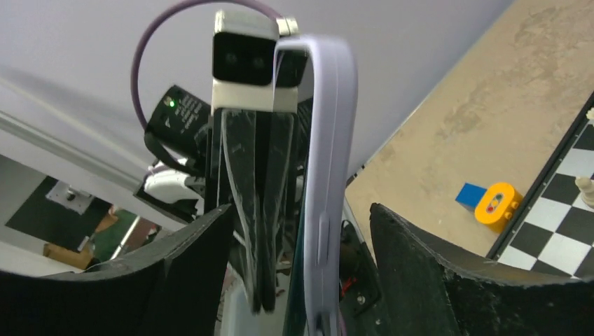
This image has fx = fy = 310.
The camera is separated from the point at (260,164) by 19.5 centimetres.
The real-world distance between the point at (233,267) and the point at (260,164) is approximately 6.6 centimetres.
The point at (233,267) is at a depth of 18.9 centimetres.
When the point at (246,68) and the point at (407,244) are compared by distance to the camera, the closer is the point at (407,244).
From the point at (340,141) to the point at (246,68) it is 14.1 centimetres.
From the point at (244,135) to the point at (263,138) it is 1.3 centimetres.
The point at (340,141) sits 9.1 centimetres from the camera.
